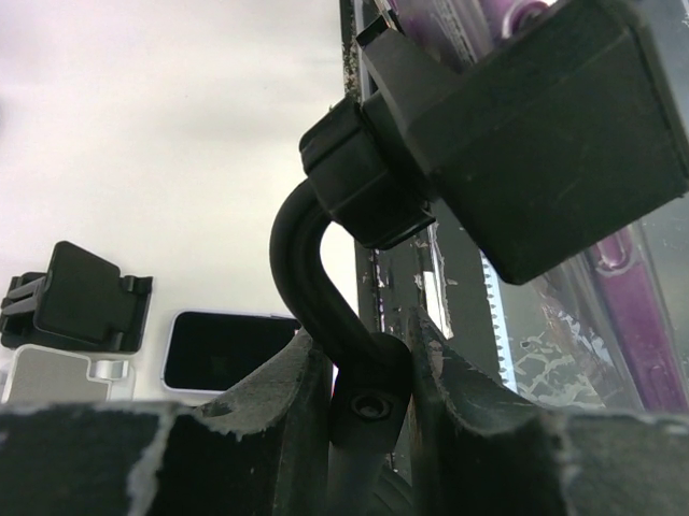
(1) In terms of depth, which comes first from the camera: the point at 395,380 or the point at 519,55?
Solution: point at 519,55
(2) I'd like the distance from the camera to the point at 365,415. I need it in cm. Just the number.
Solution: 11
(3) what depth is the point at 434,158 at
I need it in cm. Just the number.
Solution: 7
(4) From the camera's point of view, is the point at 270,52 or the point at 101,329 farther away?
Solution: point at 270,52
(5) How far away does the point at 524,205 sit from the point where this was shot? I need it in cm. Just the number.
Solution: 7
